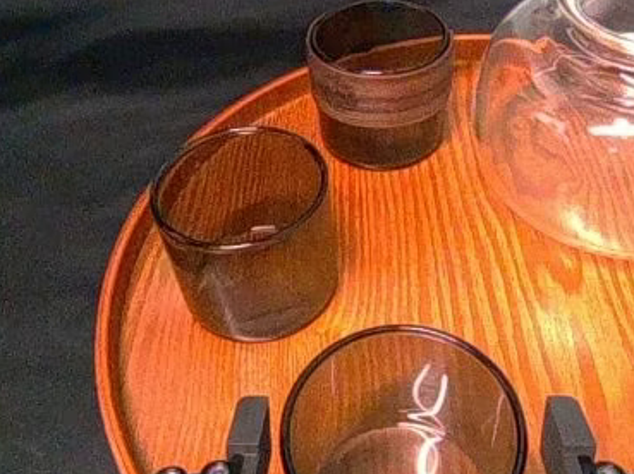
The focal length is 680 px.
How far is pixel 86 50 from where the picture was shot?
0.45 metres

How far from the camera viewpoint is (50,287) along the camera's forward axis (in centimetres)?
31.2

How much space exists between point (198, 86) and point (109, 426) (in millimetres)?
230

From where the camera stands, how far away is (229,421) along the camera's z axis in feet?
0.83

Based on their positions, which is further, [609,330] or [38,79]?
[38,79]

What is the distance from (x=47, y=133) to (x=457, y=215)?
0.776 feet

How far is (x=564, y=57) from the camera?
261mm

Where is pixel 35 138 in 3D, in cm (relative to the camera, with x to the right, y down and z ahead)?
(-15.6, -5.6, 39.1)

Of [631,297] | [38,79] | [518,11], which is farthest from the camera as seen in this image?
[38,79]

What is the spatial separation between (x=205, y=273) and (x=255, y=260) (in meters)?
0.02

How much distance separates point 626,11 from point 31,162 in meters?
0.30

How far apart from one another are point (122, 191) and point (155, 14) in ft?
0.60

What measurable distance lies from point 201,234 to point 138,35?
0.22 meters

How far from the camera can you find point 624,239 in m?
0.27

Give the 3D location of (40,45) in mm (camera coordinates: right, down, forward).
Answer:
(-183, -128, 463)

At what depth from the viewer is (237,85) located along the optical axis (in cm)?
40.8

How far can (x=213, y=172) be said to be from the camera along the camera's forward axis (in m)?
0.29

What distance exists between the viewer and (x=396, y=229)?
31.1cm

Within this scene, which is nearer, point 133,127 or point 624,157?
point 624,157

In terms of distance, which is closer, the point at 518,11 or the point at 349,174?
the point at 518,11

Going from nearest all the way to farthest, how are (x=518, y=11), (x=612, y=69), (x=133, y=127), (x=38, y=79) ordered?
1. (x=612, y=69)
2. (x=518, y=11)
3. (x=133, y=127)
4. (x=38, y=79)

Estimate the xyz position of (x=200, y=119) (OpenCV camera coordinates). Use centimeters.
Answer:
(-6.5, -6.7, 38.8)

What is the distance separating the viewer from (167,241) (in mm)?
252
